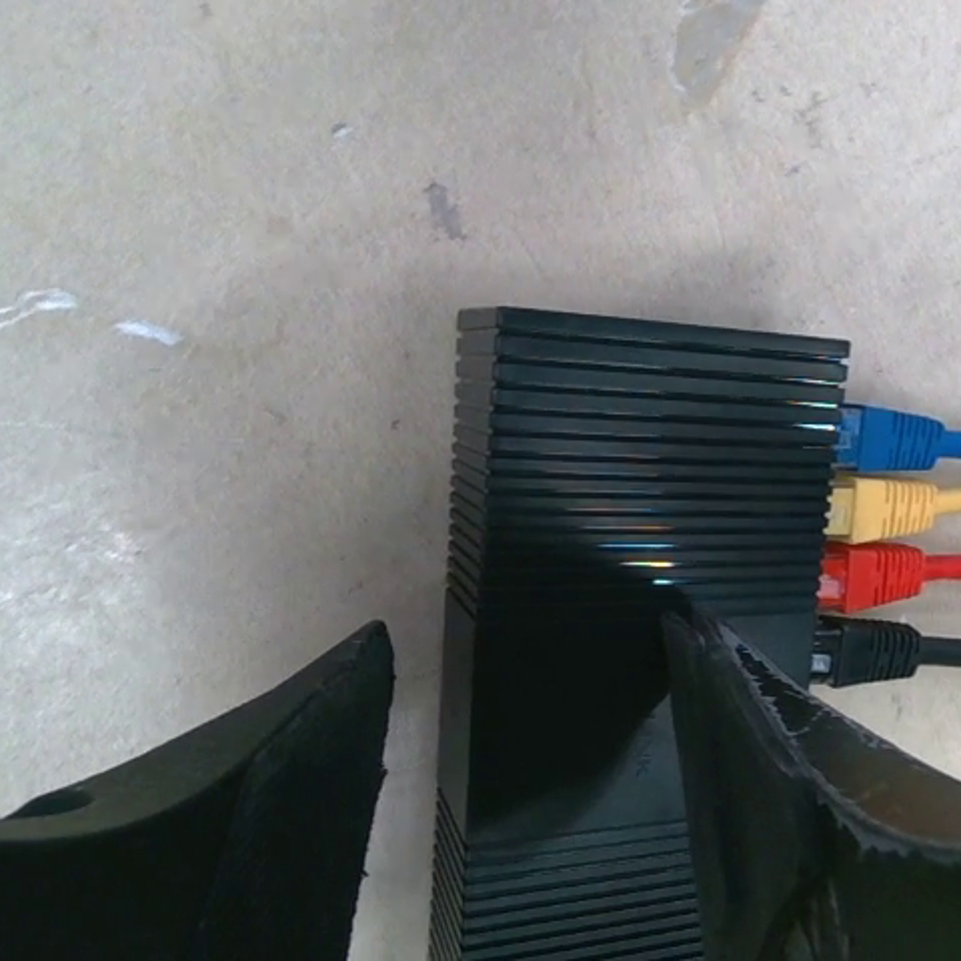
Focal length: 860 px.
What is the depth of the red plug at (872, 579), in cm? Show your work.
Actual size ~ 1.3 cm
Edge pixels: (872, 543), (872, 607)
Size in pixels = 607 - 543 = 64 px
Depth = focal length * actual size / size in pixels = 860 * 1.3 / 64 = 17.5 cm
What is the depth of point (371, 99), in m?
0.147
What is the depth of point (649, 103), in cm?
16.3
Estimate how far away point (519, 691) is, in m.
0.139
